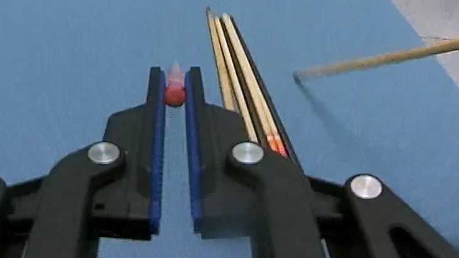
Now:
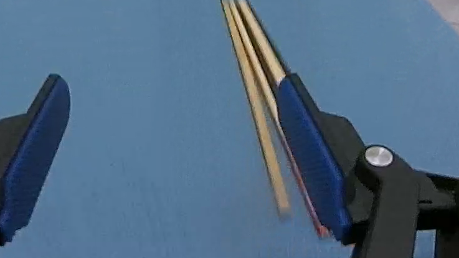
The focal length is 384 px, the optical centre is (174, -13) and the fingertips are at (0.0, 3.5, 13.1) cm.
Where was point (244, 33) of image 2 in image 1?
[226, 49]
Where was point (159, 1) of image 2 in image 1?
[148, 13]
